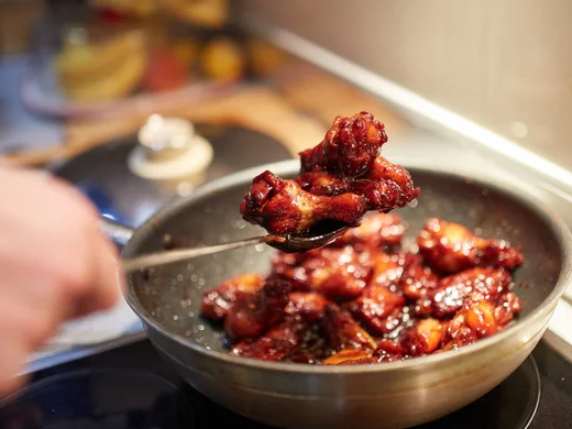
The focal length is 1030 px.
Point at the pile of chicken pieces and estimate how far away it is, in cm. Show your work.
Pixel: (371, 297)
Endpoints: (204, 315), (523, 262)
Span in the image = √((523 − 204)² + (315 − 262)²) = 323 px
Actual span ≈ 23.2 cm
Depth = focal length × actual span / span in the image = 1030 × 23.2 / 323 = 74.0 cm
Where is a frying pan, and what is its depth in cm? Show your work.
Pixel: (362, 381)
Endpoints: (141, 318), (560, 295)
Span in the image = √((560 − 141)² + (318 − 295)²) = 420 px
Actual span ≈ 26.2 cm
Depth = focal length × actual span / span in the image = 1030 × 26.2 / 420 = 64.3 cm
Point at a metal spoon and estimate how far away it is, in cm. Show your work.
Pixel: (270, 240)
Endpoints: (122, 264), (347, 227)
Span in the image = √((347 − 122)² + (264 − 227)²) = 228 px
Actual span ≈ 15.0 cm
Depth = focal length × actual span / span in the image = 1030 × 15.0 / 228 = 67.8 cm
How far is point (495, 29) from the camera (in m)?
0.862
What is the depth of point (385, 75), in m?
1.071
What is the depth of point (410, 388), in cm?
59.8
